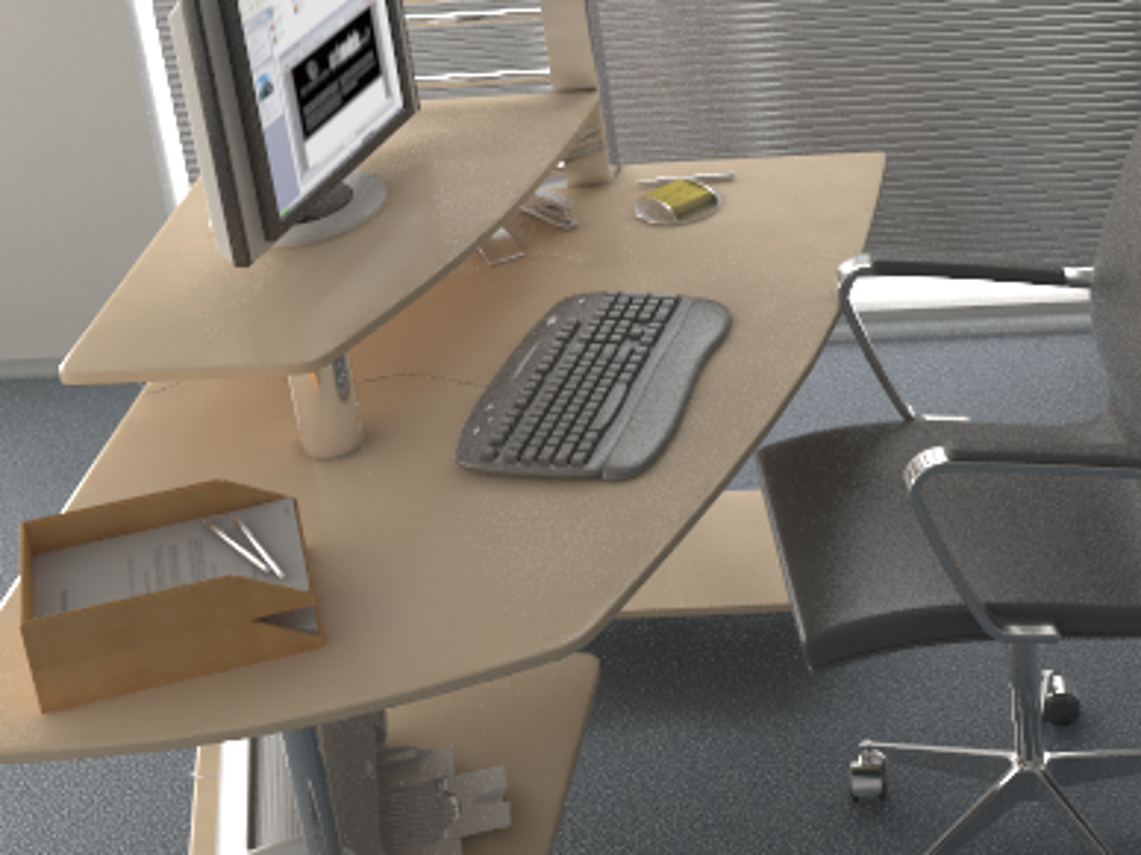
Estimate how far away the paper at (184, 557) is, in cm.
293.9
